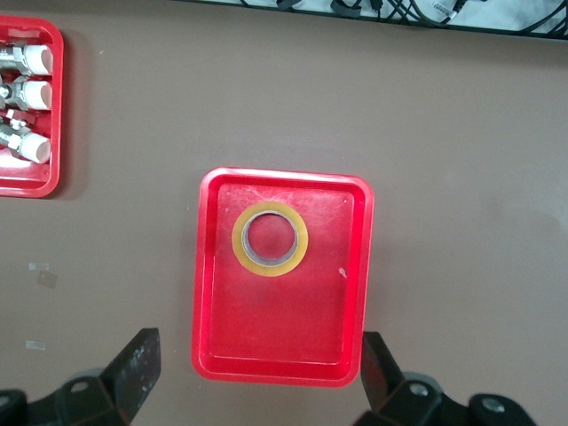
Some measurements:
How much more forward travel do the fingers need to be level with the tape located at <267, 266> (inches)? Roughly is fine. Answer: Approximately 13 inches.
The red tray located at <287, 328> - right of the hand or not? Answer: yes
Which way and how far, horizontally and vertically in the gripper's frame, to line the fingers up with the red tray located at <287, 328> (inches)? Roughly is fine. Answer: Move 1 inch right and 7 inches down.
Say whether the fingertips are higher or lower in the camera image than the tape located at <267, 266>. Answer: In the camera image, the fingertips appear lower than the tape located at <267, 266>.
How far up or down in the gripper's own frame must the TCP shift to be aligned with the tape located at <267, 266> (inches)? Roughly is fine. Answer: The gripper should go 2 inches down.
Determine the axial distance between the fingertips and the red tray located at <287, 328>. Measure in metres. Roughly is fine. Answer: I'd say 0.38 metres.
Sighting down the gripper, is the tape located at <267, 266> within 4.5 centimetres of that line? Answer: no
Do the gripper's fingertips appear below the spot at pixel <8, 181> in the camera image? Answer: Yes.
